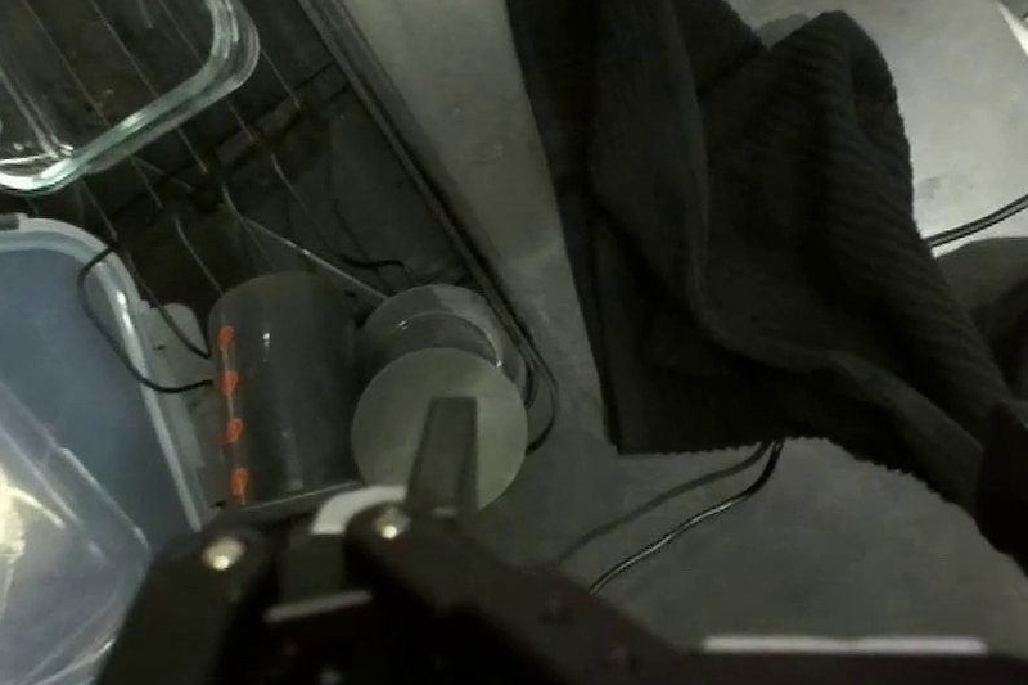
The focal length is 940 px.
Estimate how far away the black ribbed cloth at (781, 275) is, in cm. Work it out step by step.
Actual size ≈ 20.4 cm
Endpoints: (670, 452), (896, 95)
Size in the image = sqrt((896 - 670)^2 + (452 - 95)^2) = 423 px
Depth = focal length * actual size / size in the image = 940 * 20.4 / 423 = 45.3 cm
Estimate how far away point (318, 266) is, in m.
0.465
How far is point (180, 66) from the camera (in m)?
0.437
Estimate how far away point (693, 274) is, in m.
0.419
